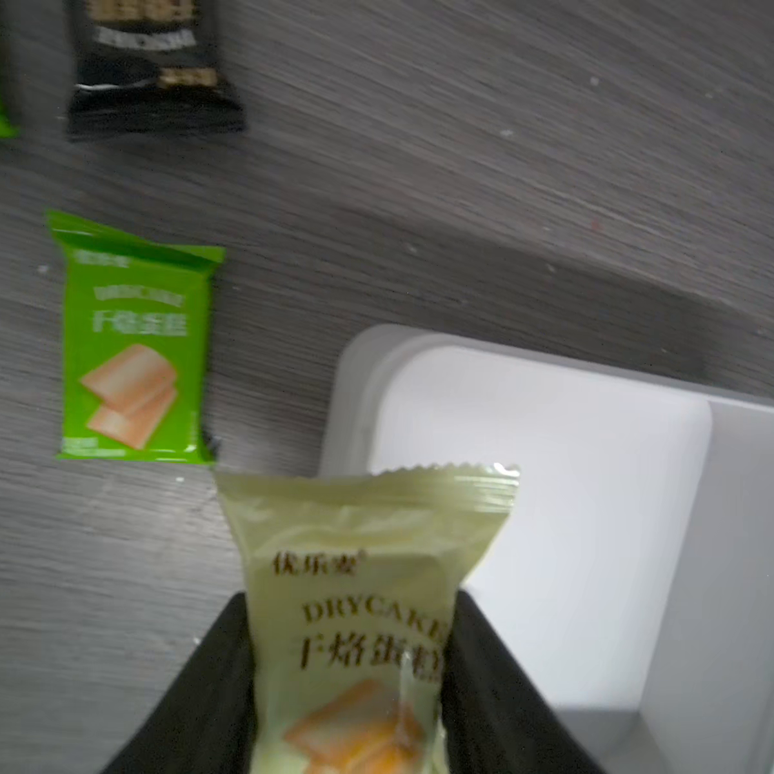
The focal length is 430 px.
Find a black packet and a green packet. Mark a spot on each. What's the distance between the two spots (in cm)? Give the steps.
Black packet: pixel (151, 84), depth ≈ 13.4 cm
Green packet: pixel (138, 286), depth ≈ 14.2 cm
Gap in the image plane ≈ 5.8 cm
Depth gap = 14.2 - 13.4 = 0.8 cm
Straight-line distance = √(gap in the image plane² + depth gap²) = √(5.8² + 0.8²) = 5.9 cm
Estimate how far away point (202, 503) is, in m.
0.169
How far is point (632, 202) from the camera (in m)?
0.183
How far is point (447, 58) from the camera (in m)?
0.162
